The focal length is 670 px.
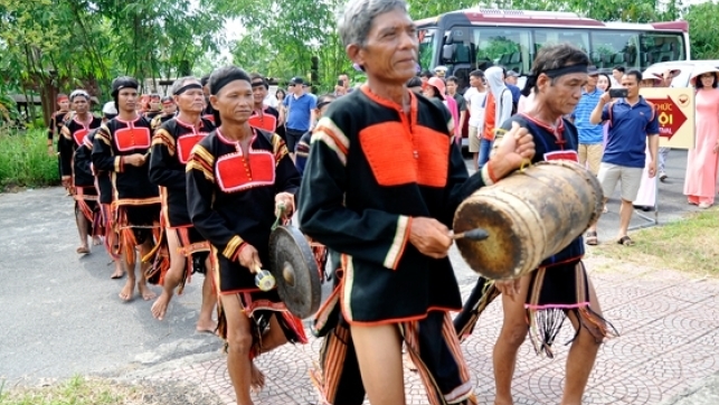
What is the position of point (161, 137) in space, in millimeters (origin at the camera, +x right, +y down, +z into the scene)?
(-1494, -494, 5043)

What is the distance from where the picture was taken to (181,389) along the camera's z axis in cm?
407

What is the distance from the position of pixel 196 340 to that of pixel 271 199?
1860 millimetres

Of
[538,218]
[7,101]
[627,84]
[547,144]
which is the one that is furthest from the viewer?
[7,101]

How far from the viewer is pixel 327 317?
8.66 ft

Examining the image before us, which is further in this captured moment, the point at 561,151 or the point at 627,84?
the point at 627,84

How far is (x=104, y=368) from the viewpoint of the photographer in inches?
180

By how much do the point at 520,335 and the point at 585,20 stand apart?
1693 centimetres

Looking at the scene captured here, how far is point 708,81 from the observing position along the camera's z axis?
31.2ft

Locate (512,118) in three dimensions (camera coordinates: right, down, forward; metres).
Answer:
(0.77, -0.43, 3.37)

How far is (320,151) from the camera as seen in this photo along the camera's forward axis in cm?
236

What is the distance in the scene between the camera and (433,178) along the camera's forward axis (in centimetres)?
249

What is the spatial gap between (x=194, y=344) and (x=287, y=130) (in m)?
8.44

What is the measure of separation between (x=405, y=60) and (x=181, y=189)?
316cm

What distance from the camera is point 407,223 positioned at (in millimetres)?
2269

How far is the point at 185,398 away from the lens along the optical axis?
3944mm

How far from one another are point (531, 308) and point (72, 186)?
6.81 m

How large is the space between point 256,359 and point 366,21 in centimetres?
292

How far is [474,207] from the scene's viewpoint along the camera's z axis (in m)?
2.34

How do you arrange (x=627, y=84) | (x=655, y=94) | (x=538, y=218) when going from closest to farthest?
(x=538, y=218)
(x=627, y=84)
(x=655, y=94)

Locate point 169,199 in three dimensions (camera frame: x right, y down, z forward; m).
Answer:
(-1.46, -0.02, 5.13)

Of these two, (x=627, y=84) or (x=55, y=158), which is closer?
(x=627, y=84)

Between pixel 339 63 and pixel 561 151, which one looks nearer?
pixel 561 151
